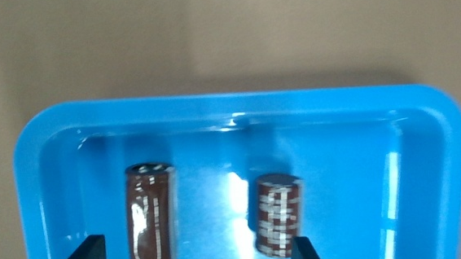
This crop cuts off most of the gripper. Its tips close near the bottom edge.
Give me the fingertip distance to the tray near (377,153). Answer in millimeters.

around 138 mm

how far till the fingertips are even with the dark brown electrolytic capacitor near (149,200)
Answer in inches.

around 0.6 in

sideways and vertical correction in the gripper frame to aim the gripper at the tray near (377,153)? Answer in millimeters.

right: 119 mm, up: 45 mm

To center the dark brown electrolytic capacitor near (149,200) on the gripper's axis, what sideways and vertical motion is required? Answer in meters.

left: 0.029 m, up: 0.024 m

